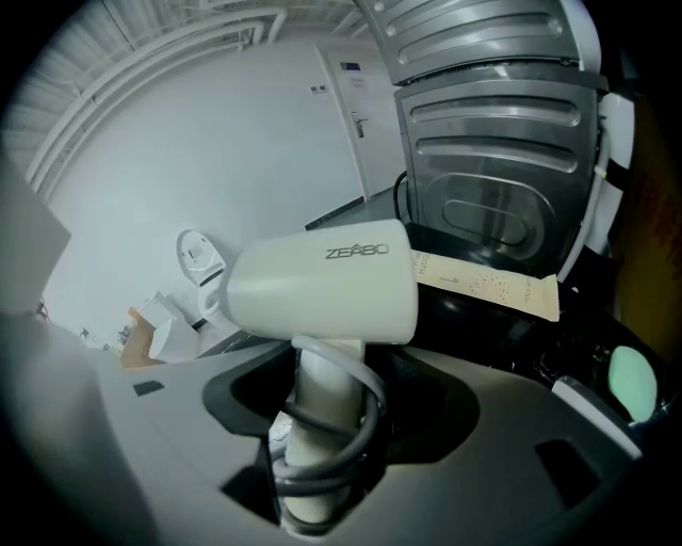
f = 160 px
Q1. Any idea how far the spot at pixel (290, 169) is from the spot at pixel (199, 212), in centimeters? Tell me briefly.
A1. Between the spot at pixel (290, 169) and the spot at pixel (199, 212), the distance is 102.9 cm.

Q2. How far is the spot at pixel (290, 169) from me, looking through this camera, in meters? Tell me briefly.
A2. The spot at pixel (290, 169) is at a depth of 1.520 m.

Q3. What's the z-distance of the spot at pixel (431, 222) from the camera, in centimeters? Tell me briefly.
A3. From the viewpoint of this photo, the spot at pixel (431, 222) is 52.0 cm away.

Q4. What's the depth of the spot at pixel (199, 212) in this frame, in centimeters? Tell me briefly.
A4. Along the camera's viewing axis, the spot at pixel (199, 212) is 125.1 cm out.

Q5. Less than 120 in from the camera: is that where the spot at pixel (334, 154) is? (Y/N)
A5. Y

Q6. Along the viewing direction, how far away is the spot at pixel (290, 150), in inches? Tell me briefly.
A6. The distance between the lens and the spot at pixel (290, 150) is 56.4 in.

